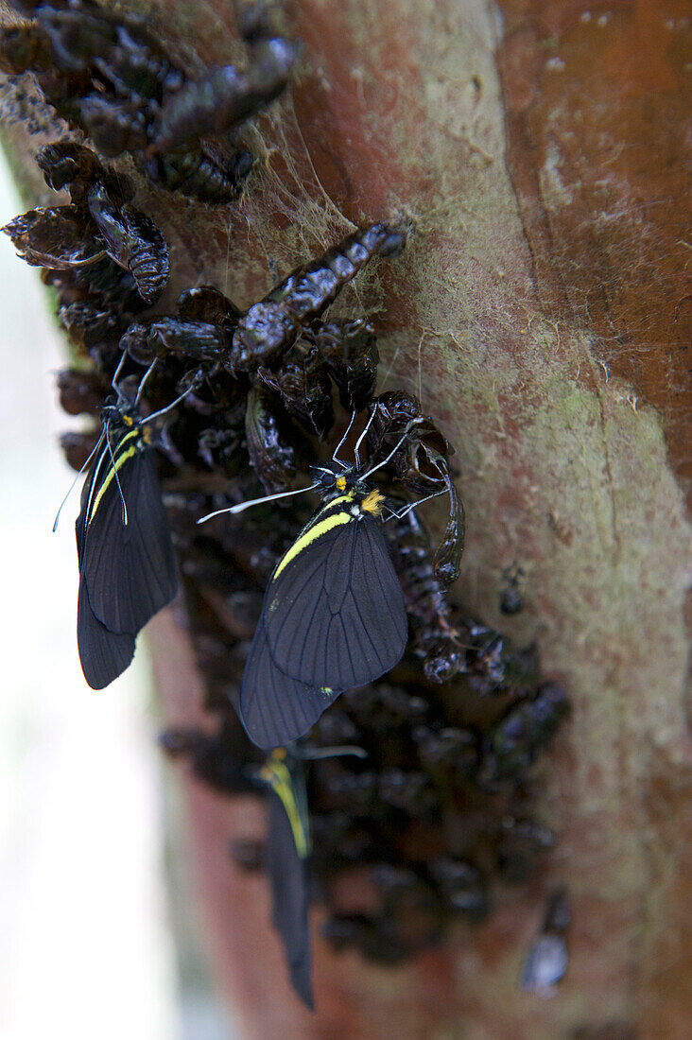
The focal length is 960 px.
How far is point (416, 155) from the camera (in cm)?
8.6
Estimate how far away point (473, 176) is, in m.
0.086
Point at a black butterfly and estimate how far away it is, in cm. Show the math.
Pixel: (324, 610)
Edge pixels: (275, 747), (406, 432)
Apparent size = √((406 − 275)² + (747 − 432)²) = 341 px
Physical size ≈ 3.7 cm
Distance = focal length × physical size ÷ apparent size = 960 × 3.7 ÷ 341 = 10.4 cm
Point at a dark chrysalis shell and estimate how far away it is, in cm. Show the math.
Pixel: (306, 297)
Edge pixels: (231, 361), (391, 228)
Apparent size = √((391 − 231)² + (361 − 228)²) = 208 px
Physical size ≈ 2.0 cm
Distance = focal length × physical size ÷ apparent size = 960 × 2.0 ÷ 208 = 9.2 cm
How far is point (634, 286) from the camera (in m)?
0.089
